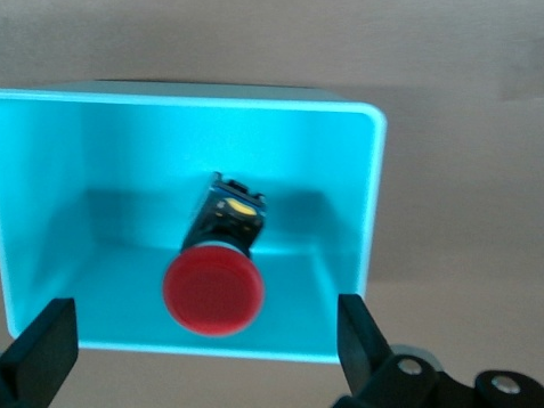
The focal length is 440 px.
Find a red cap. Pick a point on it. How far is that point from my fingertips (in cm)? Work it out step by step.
Where the fingertips would meet: at (209, 306), depth ≈ 16.4 cm
Red cap: at (212, 283), depth ≈ 16.3 cm
Forward = object depth − fingertip depth = 16.3 − 16.4 = -0.1 cm
Right of the fingertips ≈ 0.1 cm
Down from the fingertips ≈ -0.9 cm
Total distance = √(forward² + right² + down²) = √((-0.1)² + 0.1² + (-0.9)²) = 0.9 cm
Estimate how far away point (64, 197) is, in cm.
21.7
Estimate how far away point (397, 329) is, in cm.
25.8
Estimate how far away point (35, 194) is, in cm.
19.1
